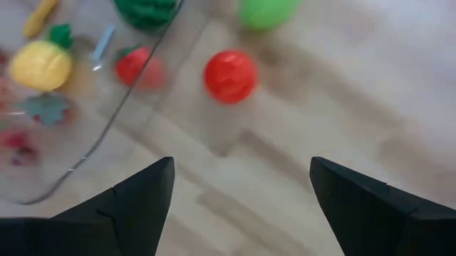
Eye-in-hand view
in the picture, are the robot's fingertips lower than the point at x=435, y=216 No
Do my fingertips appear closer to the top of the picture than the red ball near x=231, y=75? No
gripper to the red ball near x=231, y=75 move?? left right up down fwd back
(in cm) Left: 0.7 centimeters; up: 2.4 centimeters; forward: 12.6 centimeters
